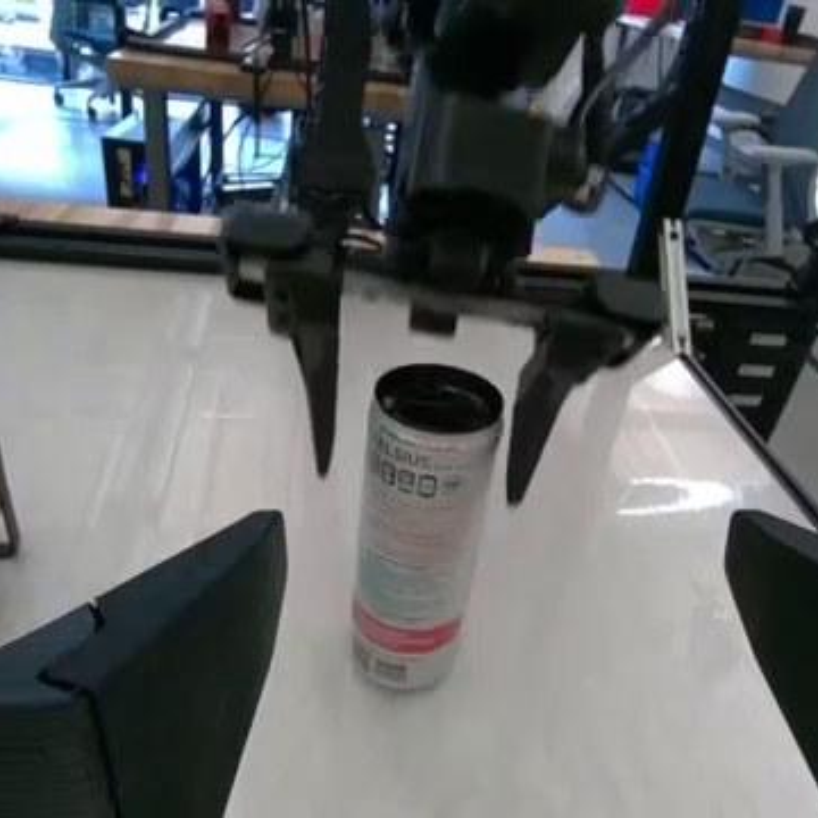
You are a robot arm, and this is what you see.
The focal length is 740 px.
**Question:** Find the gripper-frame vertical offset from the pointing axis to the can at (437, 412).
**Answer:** down by 0.044 m

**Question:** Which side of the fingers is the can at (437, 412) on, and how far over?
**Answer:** left by 0.012 m

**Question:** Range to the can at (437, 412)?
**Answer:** 0.294 m

